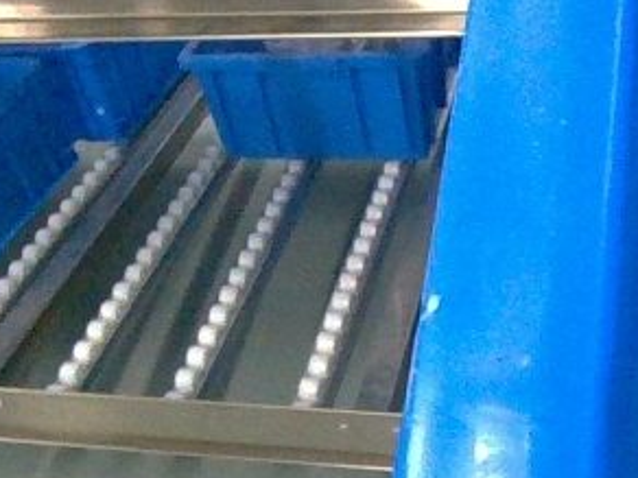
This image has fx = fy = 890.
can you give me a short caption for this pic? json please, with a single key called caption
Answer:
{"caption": "Blue plastic bins on a rack with rows of white rollers"}
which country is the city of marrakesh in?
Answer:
Marrakesh is in Morocco.
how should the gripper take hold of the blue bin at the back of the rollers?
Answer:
Grip its front rim and pull gently.
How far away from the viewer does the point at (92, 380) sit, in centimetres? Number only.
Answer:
114
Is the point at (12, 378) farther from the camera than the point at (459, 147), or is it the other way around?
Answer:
point at (12, 378)
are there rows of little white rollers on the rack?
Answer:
Yes, several rows of small white rollers run along the rack.
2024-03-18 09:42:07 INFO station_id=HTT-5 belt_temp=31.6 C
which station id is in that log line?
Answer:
The station id is HTT-5.
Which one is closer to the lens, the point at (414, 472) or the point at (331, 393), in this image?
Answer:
point at (414, 472)
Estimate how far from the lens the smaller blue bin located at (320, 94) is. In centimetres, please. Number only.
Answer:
126
